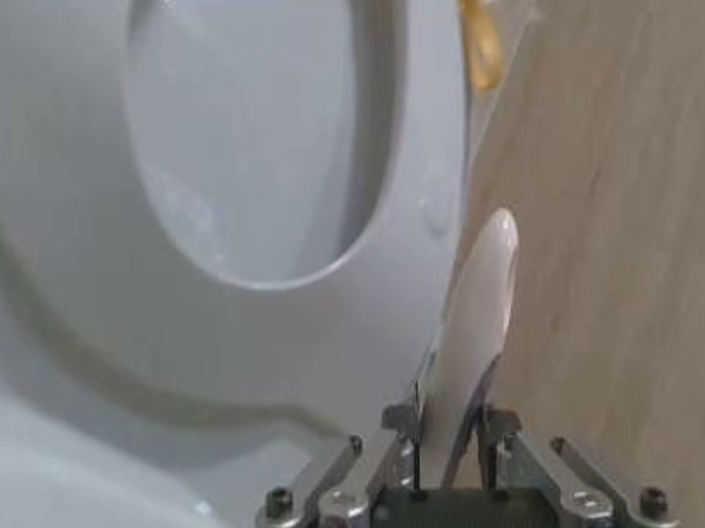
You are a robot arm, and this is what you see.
Prompt: Estimate how far from the lens the spot at pixel [282, 45] is.
Response: 46.8 centimeters

Prompt: Can you tell if the spot at pixel [680, 355] is more than 100 centimeters away from the camera?
Response: no

Prompt: Distance between the spot at pixel [680, 355] and the spot at pixel [64, 441] please
Response: 57.9 centimeters

Prompt: Give me the range from the camera to the spot at pixel [196, 7].
Response: 42.6 centimeters

Prompt: how far between the spot at pixel [516, 174] and the spot at pixel [74, 441]
Response: 69.9 centimeters

Prompt: What distance is there between the spot at pixel [282, 45] and the spot at pixel [704, 372]?
Response: 49.5 centimeters

